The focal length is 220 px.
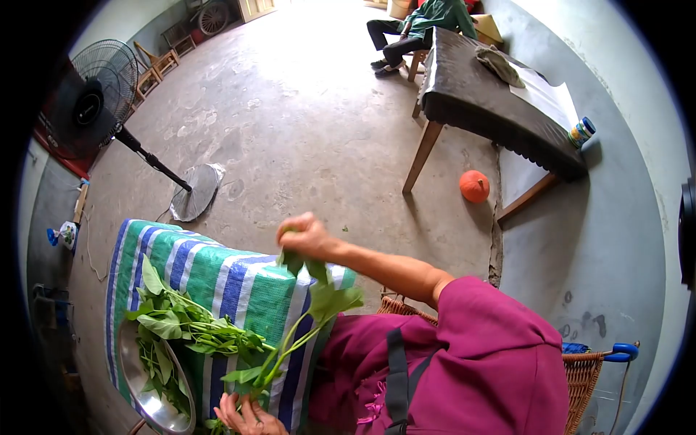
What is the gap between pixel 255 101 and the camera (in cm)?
134.3

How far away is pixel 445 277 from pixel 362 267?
0.482ft

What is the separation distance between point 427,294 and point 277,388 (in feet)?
1.24

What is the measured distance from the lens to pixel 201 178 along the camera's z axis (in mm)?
1115

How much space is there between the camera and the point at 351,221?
1.10 metres

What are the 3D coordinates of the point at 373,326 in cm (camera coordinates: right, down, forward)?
(3.3, 21.2, 46.8)

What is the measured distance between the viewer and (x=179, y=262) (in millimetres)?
426

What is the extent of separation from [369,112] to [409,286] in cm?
130.7

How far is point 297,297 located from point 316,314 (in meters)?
0.10

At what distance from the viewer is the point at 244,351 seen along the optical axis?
341 millimetres

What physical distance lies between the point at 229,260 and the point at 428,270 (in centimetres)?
42.7

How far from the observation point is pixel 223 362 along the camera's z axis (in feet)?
1.22

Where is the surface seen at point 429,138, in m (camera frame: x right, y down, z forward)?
(0.245, -0.325, 0.697)

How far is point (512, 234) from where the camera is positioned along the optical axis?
974 millimetres

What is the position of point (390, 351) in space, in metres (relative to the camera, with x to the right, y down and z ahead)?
(0.059, 0.219, 0.363)

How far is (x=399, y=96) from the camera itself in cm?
138.1

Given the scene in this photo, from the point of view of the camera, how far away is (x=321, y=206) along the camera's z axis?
110.7 cm

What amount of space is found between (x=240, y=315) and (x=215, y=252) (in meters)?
0.17
